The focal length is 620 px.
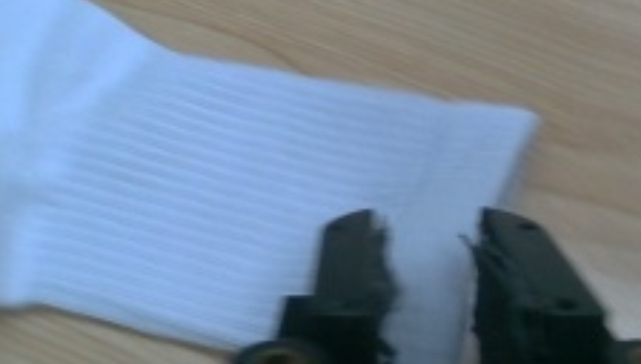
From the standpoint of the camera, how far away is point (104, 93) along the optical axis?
173 mm

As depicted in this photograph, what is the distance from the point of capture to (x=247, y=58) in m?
0.172

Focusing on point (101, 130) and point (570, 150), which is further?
point (101, 130)

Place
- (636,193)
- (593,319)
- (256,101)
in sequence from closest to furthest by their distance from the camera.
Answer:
(593,319) → (636,193) → (256,101)

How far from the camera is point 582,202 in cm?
13.8

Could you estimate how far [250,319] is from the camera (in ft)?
0.426

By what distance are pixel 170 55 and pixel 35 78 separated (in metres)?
0.038

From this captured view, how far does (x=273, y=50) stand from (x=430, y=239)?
3.04 inches

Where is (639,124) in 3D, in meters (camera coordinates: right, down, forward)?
(0.077, -0.014, 0.145)

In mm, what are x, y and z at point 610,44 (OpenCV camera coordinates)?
(75, -35, 156)

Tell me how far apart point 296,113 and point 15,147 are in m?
0.074

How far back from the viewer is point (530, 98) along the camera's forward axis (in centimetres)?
15.3

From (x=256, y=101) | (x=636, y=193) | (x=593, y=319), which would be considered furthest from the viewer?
(x=256, y=101)

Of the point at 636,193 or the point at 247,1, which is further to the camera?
the point at 247,1

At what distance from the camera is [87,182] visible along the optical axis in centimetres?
16.1

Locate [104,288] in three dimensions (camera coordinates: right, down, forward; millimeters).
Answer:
(-50, 25, 147)

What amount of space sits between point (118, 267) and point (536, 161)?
10.1 centimetres

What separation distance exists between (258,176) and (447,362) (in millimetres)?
70

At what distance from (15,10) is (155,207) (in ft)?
0.273

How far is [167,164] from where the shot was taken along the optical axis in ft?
0.522

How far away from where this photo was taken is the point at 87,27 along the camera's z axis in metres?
0.186

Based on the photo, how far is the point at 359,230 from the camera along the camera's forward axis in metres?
0.098

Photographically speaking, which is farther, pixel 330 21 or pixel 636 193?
pixel 330 21
